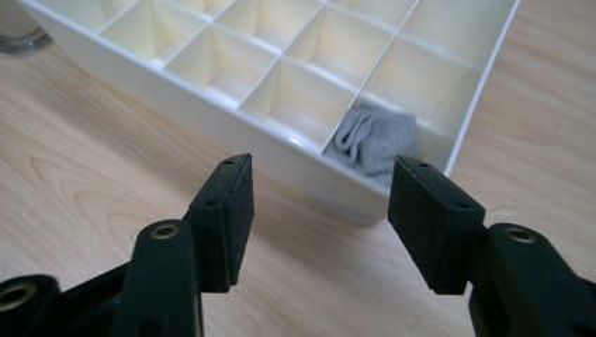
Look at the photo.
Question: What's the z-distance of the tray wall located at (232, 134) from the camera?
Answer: Estimated at 17.7cm.

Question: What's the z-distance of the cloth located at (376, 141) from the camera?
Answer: Estimated at 18.5cm.

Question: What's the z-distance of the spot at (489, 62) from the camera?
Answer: Estimated at 16.9cm.

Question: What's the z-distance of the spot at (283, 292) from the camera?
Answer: Estimated at 18.6cm.

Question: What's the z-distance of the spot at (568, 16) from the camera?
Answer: Estimated at 30.6cm.

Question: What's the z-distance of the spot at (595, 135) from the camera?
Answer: Estimated at 24.8cm.

